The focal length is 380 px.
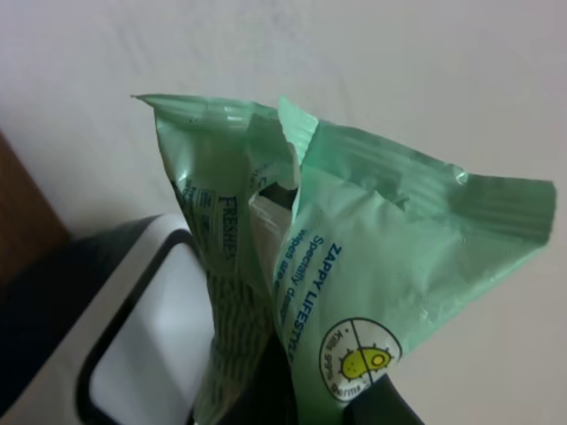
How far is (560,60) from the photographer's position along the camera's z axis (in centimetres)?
20.3

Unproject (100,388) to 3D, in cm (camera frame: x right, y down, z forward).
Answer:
(-6.1, 5.9, 13.2)

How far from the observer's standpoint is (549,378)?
1.084 feet

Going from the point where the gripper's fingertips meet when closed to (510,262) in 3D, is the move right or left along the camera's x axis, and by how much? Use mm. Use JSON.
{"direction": "right", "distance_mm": 35}

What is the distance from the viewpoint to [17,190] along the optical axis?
212 millimetres

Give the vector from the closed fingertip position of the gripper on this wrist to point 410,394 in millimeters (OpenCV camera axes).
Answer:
(105, 127, 236)

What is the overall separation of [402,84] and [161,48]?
0.128 m

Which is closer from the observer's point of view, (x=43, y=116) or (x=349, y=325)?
(x=349, y=325)

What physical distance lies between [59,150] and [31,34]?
0.058 meters

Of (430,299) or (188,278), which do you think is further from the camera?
(188,278)

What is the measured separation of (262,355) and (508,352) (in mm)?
320

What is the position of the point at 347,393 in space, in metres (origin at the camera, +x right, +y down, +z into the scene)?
(0.011, 0.030, 0.063)

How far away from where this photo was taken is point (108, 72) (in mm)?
200

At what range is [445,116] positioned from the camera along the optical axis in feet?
0.709

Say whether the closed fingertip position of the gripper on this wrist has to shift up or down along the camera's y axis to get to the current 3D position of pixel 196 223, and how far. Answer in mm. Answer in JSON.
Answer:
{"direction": "up", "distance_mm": 32}

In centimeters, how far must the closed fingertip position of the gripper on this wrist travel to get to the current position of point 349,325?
3.4

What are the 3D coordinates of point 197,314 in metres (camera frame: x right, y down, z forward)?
(-0.041, 0.049, 0.188)

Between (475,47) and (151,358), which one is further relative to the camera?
(475,47)

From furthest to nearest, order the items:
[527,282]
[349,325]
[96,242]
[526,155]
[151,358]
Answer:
[527,282], [526,155], [96,242], [151,358], [349,325]

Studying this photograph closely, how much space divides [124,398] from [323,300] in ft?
0.366

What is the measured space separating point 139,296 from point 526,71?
22.9 cm

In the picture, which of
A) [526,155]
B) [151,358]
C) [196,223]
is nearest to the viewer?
[196,223]

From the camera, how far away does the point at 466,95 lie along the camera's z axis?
0.211 m

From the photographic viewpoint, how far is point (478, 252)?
0.070 metres

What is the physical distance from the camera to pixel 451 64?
203 mm

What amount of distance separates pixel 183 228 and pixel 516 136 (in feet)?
0.657

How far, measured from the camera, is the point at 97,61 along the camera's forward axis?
0.198 meters
